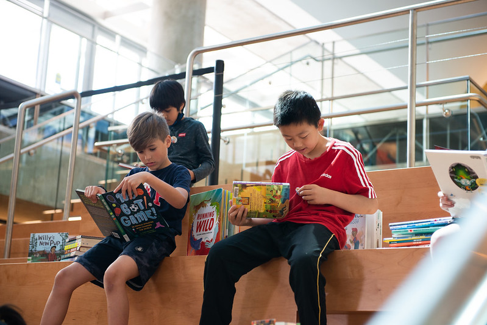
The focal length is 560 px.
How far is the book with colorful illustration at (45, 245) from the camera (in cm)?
288.9
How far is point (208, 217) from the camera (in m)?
2.457
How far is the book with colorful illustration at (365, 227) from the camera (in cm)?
224.2
